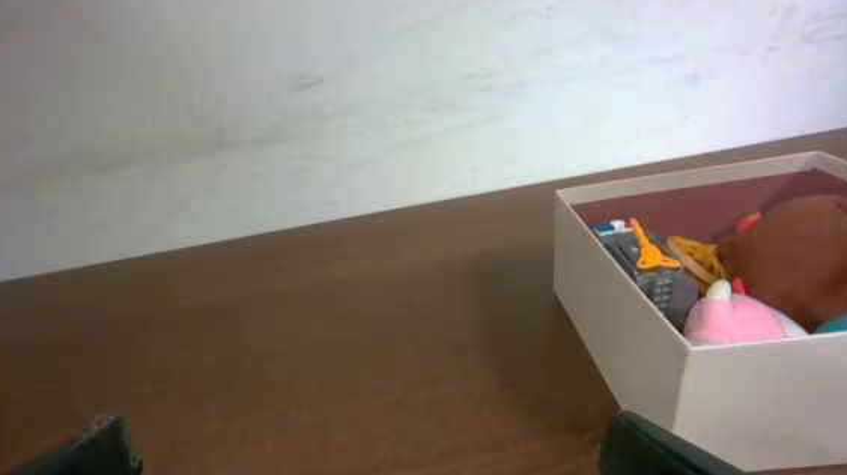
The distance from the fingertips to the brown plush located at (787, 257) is 33.1 centimeters.
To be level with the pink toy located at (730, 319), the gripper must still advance 16.8 centimeters.
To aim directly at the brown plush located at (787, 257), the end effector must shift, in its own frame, down.
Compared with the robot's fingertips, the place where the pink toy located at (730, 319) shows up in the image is higher.
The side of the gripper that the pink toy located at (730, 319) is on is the right.
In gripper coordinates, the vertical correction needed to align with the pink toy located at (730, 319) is 7.8 centimeters down.
